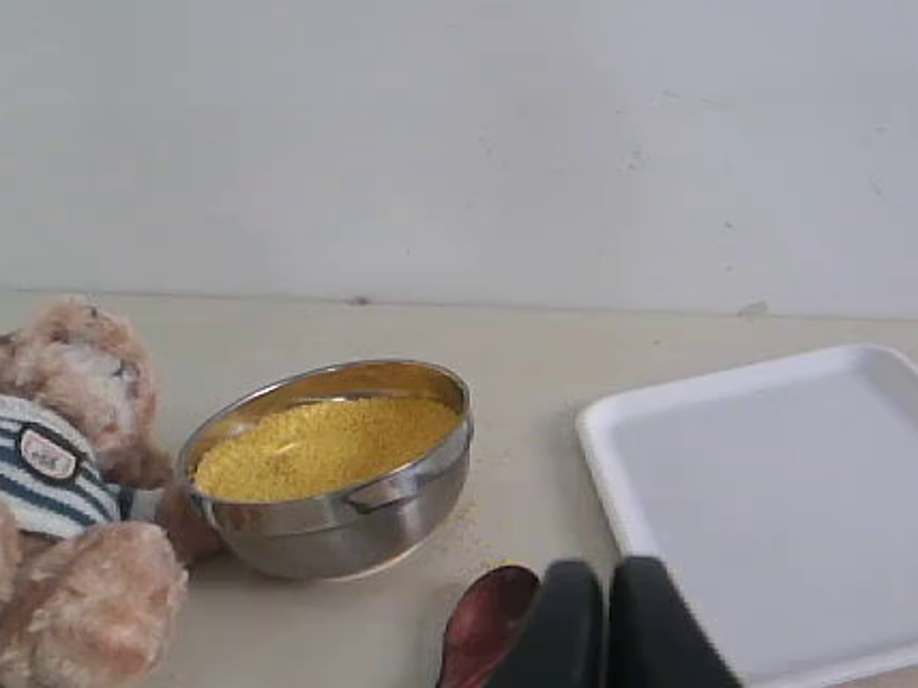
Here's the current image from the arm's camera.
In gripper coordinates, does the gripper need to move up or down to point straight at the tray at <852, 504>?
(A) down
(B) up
A
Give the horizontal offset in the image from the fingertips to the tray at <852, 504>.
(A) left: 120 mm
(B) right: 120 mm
B
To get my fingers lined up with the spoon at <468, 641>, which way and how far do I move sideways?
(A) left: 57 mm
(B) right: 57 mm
A
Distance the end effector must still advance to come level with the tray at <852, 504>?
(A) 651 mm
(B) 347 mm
B
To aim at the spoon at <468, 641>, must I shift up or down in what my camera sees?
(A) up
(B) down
B
